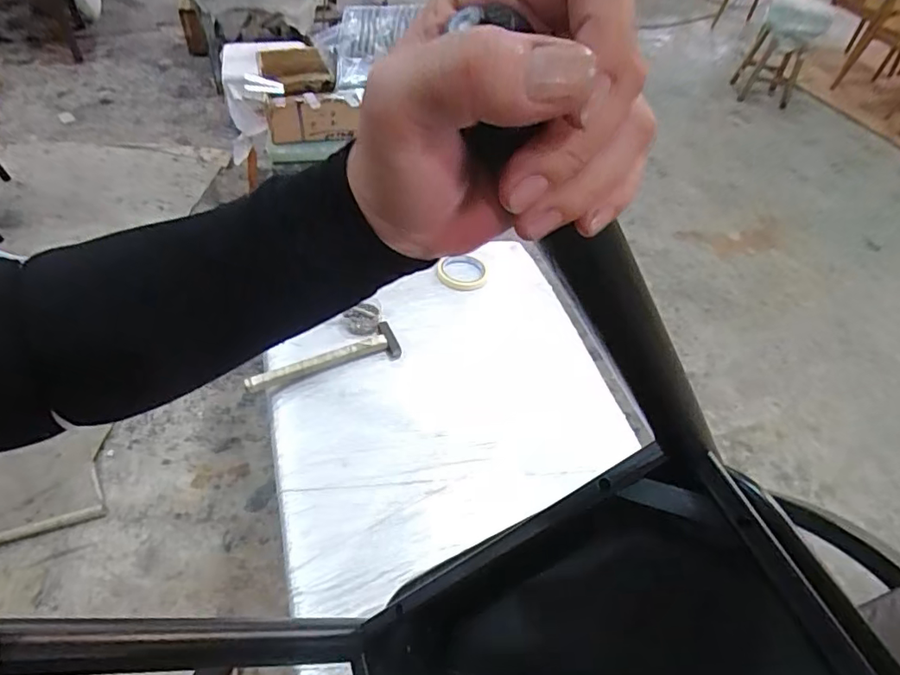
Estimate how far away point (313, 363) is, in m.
0.825
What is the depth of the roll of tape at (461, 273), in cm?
98.8
